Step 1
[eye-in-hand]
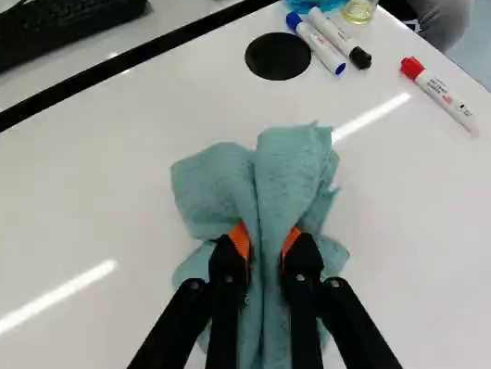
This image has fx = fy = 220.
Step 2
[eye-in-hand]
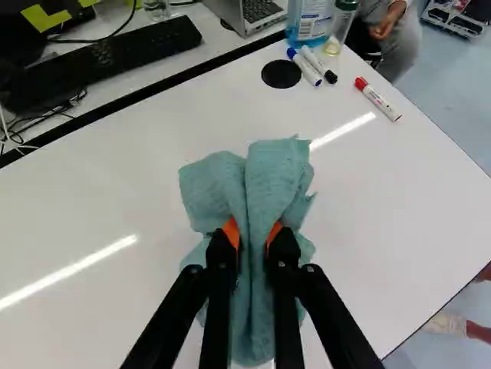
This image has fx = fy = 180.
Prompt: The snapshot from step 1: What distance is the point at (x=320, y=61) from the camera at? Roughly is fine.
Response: 29 cm

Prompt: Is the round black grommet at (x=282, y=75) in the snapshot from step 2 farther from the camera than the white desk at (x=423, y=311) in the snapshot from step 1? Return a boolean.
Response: True

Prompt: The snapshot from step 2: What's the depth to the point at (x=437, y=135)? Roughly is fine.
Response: 35 cm

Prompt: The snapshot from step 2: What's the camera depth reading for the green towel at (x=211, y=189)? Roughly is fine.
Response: 15 cm

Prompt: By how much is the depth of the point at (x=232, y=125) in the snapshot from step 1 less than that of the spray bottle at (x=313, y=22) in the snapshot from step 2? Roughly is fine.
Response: 12 cm

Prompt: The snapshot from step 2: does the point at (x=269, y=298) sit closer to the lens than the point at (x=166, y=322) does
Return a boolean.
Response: False

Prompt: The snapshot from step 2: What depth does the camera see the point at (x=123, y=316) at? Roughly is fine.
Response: 26 cm

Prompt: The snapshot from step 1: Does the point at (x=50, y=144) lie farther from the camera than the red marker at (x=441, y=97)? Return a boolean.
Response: True

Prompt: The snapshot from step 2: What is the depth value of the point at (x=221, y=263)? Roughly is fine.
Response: 11 cm

